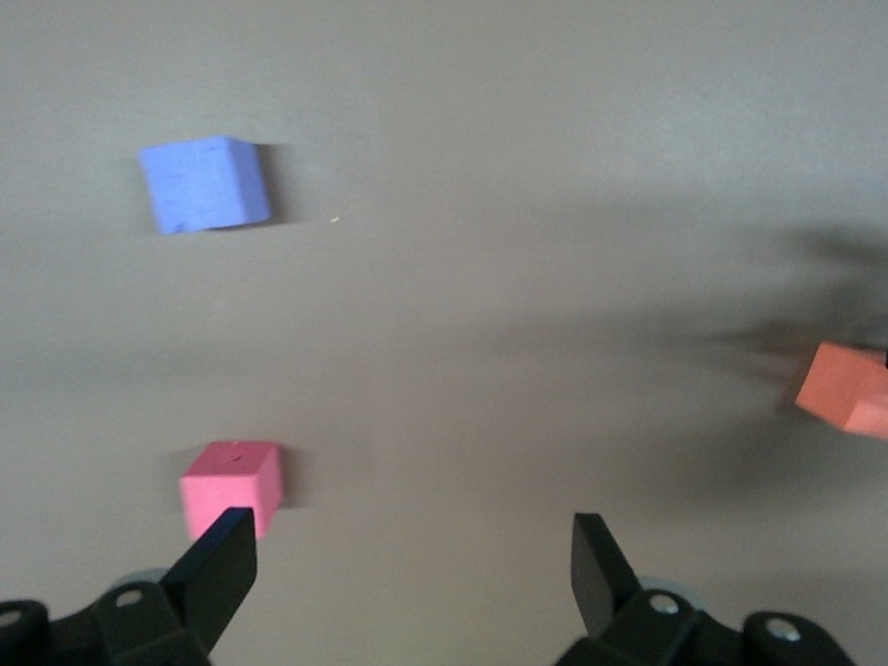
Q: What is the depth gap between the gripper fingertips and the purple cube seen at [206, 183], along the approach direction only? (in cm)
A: approximately 21.6 cm
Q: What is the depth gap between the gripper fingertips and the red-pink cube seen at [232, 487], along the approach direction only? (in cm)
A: approximately 26.1 cm
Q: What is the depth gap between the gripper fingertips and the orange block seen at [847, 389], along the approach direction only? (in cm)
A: approximately 27.6 cm
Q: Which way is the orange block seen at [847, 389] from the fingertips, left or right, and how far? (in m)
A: right: 0.338 m
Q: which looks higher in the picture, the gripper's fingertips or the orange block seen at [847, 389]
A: the orange block seen at [847, 389]
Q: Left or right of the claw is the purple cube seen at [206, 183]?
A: left
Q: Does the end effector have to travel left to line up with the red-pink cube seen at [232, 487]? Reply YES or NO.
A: YES
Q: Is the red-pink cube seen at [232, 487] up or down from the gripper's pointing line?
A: down
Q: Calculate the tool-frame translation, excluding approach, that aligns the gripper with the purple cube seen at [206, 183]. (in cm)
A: left: 15.6 cm, up: 15.0 cm
